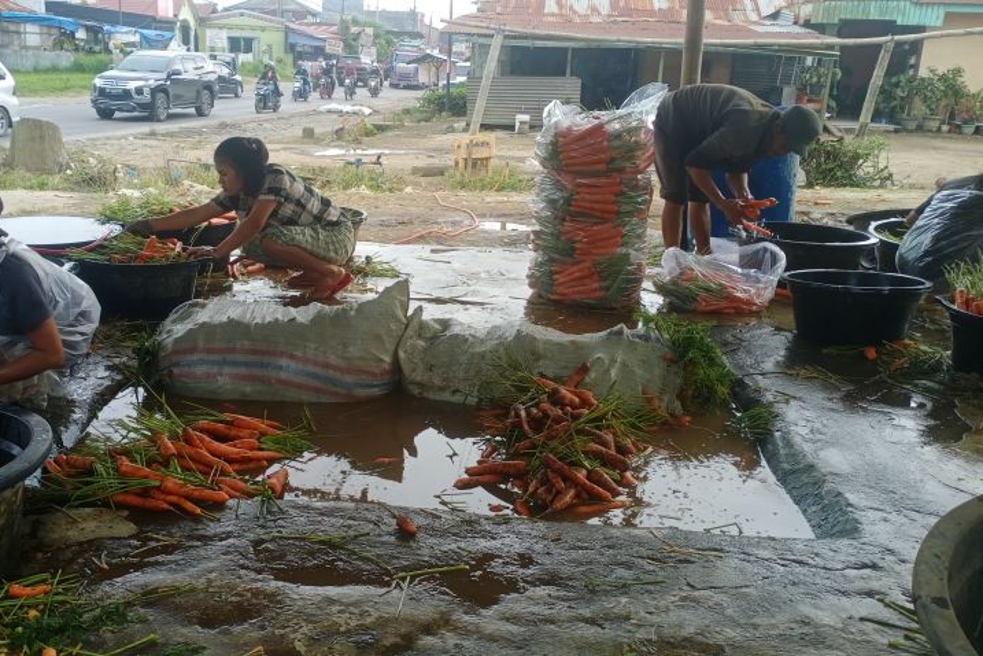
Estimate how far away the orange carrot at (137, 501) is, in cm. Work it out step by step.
Edges: (110, 497), (173, 509)
True span ≈ 22.8 cm
Span in pixels = √((173 − 110)² + (509 − 497)²) = 64 px
Focal length ≈ 870 px
Distance from the camera = focal length × true span / span in pixels = 870 × 22.8 / 64 = 309.9 cm
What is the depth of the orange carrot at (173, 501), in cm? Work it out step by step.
Edges: (150, 490), (204, 513)
True span ≈ 21.2 cm
Span in pixels = √((204 − 150)² + (513 − 490)²) = 59 px
Distance from the camera = focal length × true span / span in pixels = 870 × 21.2 / 59 = 312.6 cm
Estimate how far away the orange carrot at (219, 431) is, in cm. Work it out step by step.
Edges: (191, 424), (256, 438)
True span ≈ 28.4 cm
Span in pixels = √((256 − 191)² + (438 − 424)²) = 66 px
Distance from the camera = focal length × true span / span in pixels = 870 × 28.4 / 66 = 374.4 cm
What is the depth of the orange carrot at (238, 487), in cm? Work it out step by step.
Edges: (216, 478), (255, 494)
True span ≈ 15.7 cm
Span in pixels = √((255 − 216)² + (494 − 478)²) = 42 px
Distance from the camera = focal length × true span / span in pixels = 870 × 15.7 / 42 = 325.2 cm
